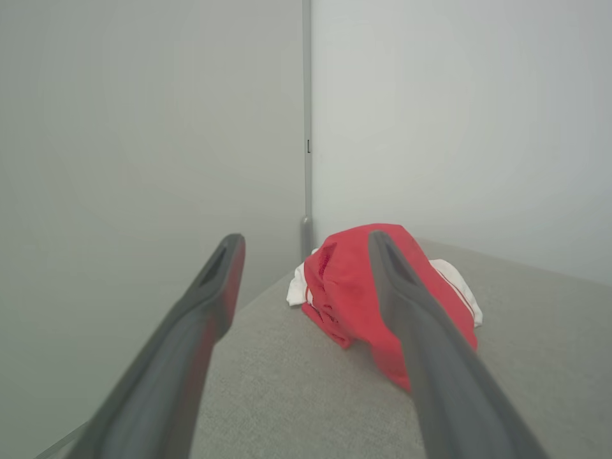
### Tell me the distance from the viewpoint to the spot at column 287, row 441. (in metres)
0.251 metres

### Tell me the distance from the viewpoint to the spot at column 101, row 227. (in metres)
0.469 metres

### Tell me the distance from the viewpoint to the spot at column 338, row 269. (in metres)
0.313 metres

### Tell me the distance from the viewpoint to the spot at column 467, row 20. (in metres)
0.558 metres

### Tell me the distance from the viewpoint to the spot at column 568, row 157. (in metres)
0.534 metres

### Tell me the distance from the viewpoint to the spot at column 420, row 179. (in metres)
0.719 metres

